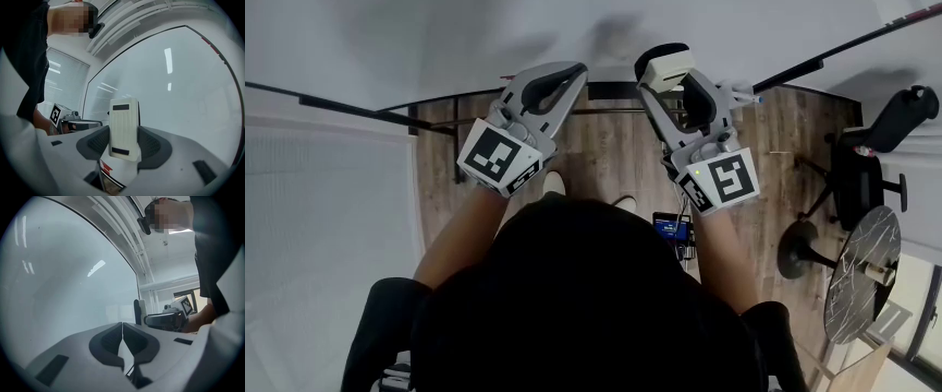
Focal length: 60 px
Query: Depth to the surface at (133, 257), please. A rough figure will do.
Result: 89 inches
Query: what is distance between the eraser at (140, 311) and the surface at (148, 287)
A rough figure will do.
Result: 78 inches
Query: Tell me the distance from the viewpoint to the eraser at (140, 311). A rough figure will do.
Result: 6 inches
Query: For the log: distance between the surface at (92, 295) and the surface at (133, 257)? A rough figure will do.
Result: 107 inches
Query: what's the real distance the surface at (118, 309) to the surface at (83, 311)
A rough figure will do.
Result: 6 inches
Query: The surface at (93, 306) vs the surface at (148, 287), which is nearer the lens?
Result: the surface at (93, 306)
